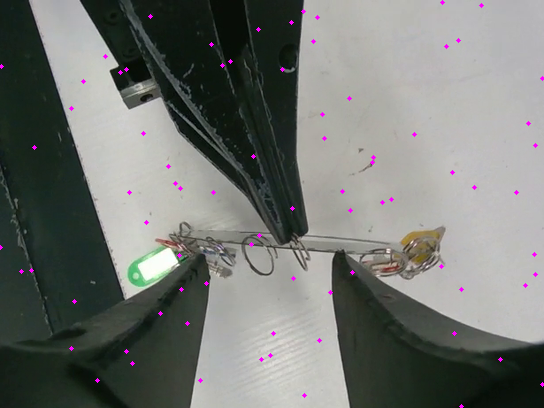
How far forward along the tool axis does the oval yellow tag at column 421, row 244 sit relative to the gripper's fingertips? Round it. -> Roughly 11 centimeters.
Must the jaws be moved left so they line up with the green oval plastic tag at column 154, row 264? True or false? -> true
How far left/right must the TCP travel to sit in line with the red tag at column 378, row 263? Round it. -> Estimate: 9 centimeters right.
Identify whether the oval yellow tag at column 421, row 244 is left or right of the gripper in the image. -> Confirmed: right.
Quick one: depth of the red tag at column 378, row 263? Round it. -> Roughly 33 centimeters.
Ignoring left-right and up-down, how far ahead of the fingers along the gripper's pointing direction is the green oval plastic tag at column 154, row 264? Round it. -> Looks like 9 centimeters.
